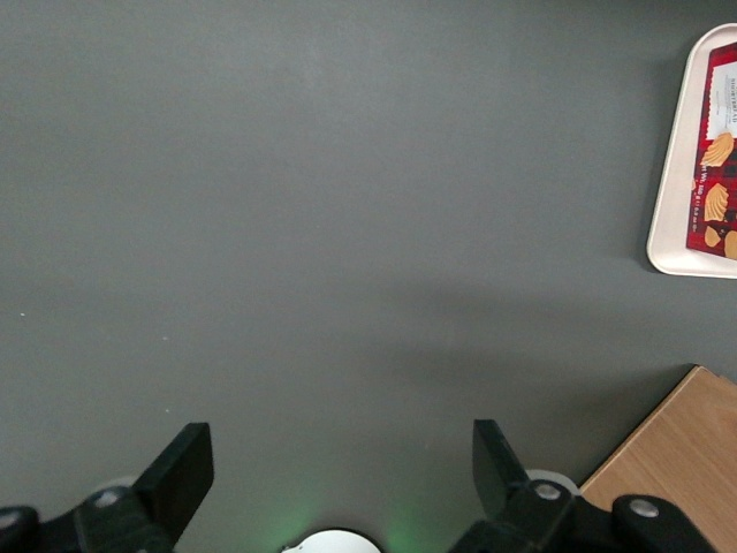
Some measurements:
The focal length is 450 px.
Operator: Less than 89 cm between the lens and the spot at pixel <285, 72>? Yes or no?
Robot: yes
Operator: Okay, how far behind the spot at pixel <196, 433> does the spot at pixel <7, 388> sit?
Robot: The spot at pixel <7, 388> sits 50.9 cm further back.
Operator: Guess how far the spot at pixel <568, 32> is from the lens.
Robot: Approximately 47.8 cm.
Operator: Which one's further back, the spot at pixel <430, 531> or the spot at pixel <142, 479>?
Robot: Probably the spot at pixel <430, 531>.
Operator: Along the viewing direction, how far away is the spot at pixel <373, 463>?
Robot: That's 63.5 cm.
